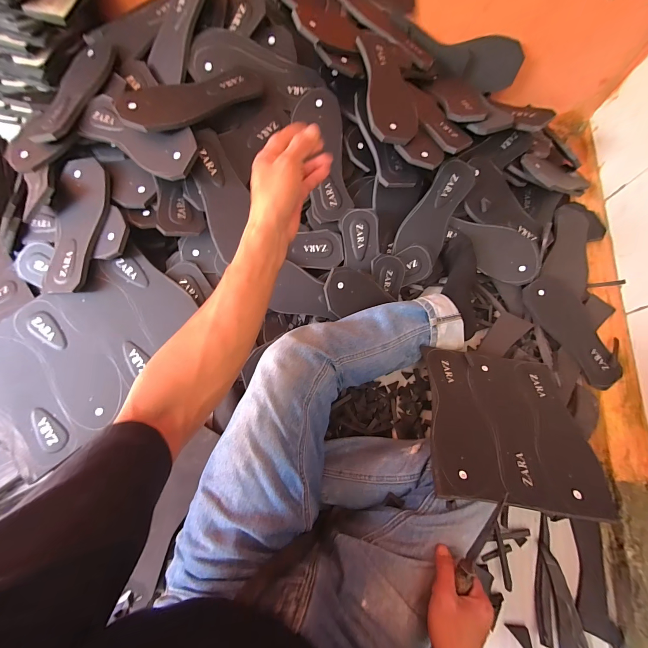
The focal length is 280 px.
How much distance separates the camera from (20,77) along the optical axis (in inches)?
25.54

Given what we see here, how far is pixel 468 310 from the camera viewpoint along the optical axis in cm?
59.1

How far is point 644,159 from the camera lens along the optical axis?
607 mm

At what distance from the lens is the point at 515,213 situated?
1.982 feet

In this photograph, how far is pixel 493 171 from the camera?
0.580 meters

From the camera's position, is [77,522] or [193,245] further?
[193,245]

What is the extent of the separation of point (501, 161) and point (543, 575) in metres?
0.793

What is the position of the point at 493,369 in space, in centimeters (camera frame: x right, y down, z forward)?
(32.0, 8.6, 52.4)

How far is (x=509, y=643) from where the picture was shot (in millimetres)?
457

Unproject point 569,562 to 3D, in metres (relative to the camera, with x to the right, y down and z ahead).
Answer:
(0.431, 0.419, 0.489)

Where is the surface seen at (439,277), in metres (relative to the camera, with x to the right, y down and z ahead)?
(0.275, -0.110, 0.660)

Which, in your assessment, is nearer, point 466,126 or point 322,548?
point 322,548

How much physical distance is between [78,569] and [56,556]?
0.067 feet

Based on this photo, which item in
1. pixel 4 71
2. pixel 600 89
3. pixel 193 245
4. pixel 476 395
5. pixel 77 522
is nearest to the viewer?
pixel 77 522

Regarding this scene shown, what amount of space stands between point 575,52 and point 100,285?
3.814 ft

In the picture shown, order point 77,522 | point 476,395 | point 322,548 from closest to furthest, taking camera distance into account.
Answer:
point 77,522
point 322,548
point 476,395

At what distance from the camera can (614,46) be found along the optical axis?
64.4 centimetres

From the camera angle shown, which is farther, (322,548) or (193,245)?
(193,245)

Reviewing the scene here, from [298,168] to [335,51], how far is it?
0.429 meters

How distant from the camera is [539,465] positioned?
0.423 metres

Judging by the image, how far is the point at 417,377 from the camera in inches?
23.10

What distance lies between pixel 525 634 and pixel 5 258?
1146 millimetres

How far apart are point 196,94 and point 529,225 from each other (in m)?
0.706
